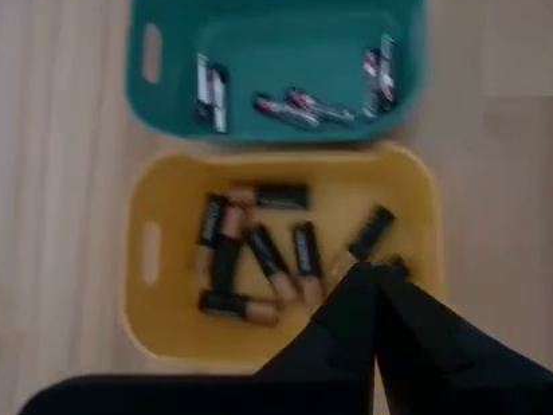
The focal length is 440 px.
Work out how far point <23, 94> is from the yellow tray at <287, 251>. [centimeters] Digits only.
22.6

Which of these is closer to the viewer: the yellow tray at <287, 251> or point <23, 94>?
yellow tray at <287, 251>

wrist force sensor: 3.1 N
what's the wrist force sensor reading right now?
3.1 N

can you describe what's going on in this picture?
two plastic trays, one teal and one yellow, sit on a light wooden surface with batteries in each. the yellow one holds copper-and-black batteries, while the teal one has slimmer dark ones with silvery parts. a dark gripper pokes in from the bottom of the view.

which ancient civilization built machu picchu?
the inca

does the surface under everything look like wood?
yes, light wood

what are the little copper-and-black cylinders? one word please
batteries

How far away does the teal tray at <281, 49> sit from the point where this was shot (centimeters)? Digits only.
27.6

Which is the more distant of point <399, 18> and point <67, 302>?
point <67, 302>

